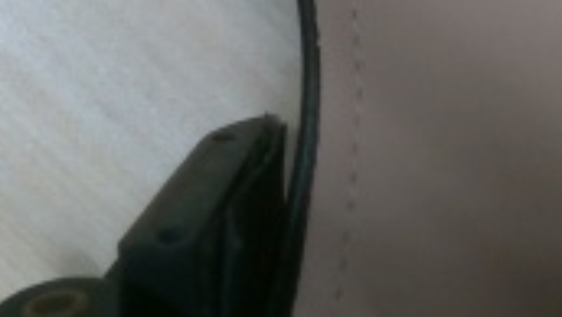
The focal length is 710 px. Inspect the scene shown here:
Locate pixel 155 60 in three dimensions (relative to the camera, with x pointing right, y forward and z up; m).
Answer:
(-0.019, 0.116, 0.015)

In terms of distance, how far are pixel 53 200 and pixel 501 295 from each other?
83 millimetres

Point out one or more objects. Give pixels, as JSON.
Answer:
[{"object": "beige insole", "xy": [534, 53]}]

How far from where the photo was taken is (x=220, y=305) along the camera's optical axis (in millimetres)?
75

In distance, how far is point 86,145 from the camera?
124 mm

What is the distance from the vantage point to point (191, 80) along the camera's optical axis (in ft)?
0.378

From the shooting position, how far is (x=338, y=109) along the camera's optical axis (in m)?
0.076

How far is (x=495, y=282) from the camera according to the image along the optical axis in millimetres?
74

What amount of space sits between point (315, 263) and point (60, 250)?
0.068 meters

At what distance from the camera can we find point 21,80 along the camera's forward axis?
0.123 m

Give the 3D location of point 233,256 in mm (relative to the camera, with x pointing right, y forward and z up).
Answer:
(-4, 76, -10)

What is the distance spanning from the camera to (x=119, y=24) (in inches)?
4.53

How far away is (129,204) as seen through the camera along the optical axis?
0.413 feet
